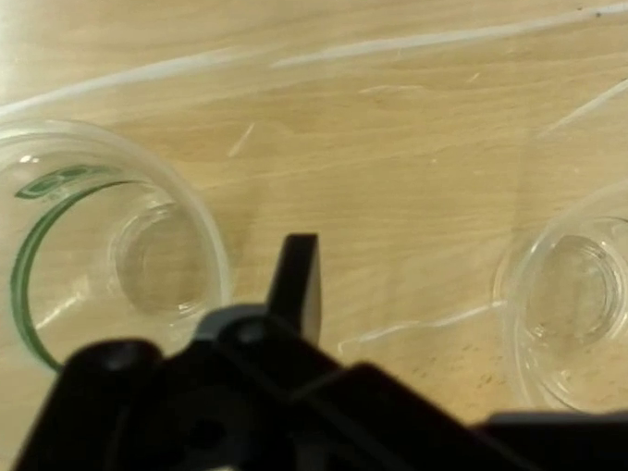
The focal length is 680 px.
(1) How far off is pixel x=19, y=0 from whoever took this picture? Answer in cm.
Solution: 33.6 cm
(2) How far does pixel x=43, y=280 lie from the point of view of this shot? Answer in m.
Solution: 0.328 m
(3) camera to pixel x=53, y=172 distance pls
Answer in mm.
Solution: 328 mm
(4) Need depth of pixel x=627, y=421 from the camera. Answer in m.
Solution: 0.090 m
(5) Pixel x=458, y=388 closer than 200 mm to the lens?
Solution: no
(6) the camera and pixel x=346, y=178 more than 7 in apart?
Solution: yes
